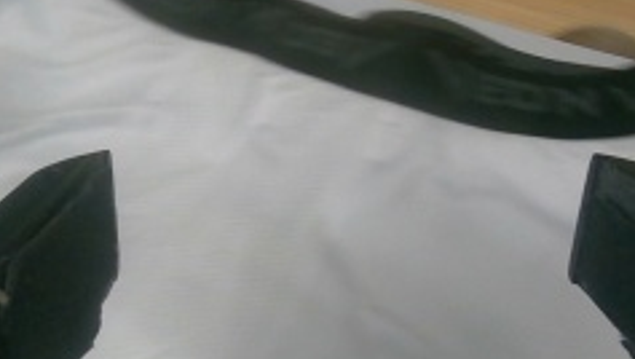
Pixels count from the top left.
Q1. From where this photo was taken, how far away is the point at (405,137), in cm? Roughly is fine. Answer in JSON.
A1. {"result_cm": 23}

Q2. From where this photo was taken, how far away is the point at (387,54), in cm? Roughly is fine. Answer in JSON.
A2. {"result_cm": 24}

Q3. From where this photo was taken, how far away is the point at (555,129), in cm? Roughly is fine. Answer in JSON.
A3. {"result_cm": 23}

